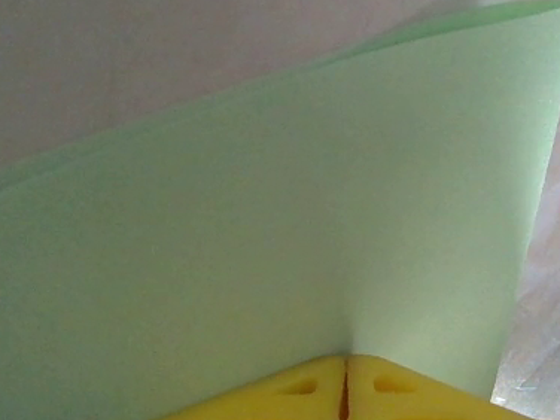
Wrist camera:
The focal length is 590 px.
The spot at pixel (410, 335) and the spot at pixel (538, 395): which of them is farther from the lens?
(A) the spot at pixel (538, 395) (B) the spot at pixel (410, 335)
(A) the spot at pixel (538, 395)

Need to know if the spot at pixel (556, 36) is further from the camera than the spot at pixel (20, 265).
(A) No (B) Yes
(B) Yes

Which is farther from the spot the photo was taken from, the spot at pixel (35, 169) or the spot at pixel (499, 119)?
(A) the spot at pixel (499, 119) (B) the spot at pixel (35, 169)
(A) the spot at pixel (499, 119)

Please estimate how far the spot at pixel (410, 335) lies from the spot at pixel (556, 36).
(A) 3.1 centimetres (B) 5.3 centimetres
(B) 5.3 centimetres

Estimate, in the real 3D scene, the distance from the spot at pixel (35, 169) to the spot at pixel (499, 119).
(A) 21.7 centimetres (B) 11.6 centimetres (C) 6.2 centimetres (D) 3.3 centimetres
(C) 6.2 centimetres

